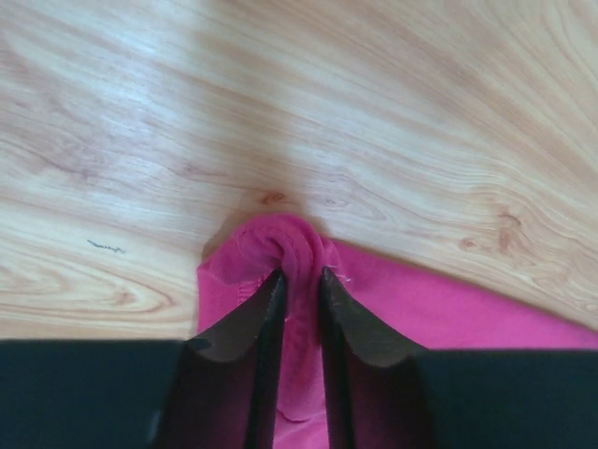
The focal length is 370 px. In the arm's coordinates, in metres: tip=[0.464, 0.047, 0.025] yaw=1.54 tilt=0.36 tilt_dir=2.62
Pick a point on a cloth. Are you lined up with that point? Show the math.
Cloth: at (439, 311)
Where the gripper would land: (302, 277)
Offset right in the picture ≈ 0.075 m
Offset up in the picture ≈ -0.042 m
Picture right, in the arm's axes = (cos(yaw), sin(yaw)) = (cos(1.54), sin(1.54)) = (0.031, 1.000)
Picture up, in the arm's axes = (-sin(yaw), cos(yaw)) = (-1.000, 0.031)
Move = offset right × picture right + offset up × picture up = 0.075 × (0.031, 1.000) + (-0.042) × (-1.000, 0.031) = (0.044, 0.074) m
Goal = tip + move = (0.464, 0.047) + (0.044, 0.074) = (0.508, 0.121) m
Length of the move = √(0.044² + 0.074²) = 0.086 m
Lined up (within 0.02 m)? 0.086 ≥ 0.02, so no
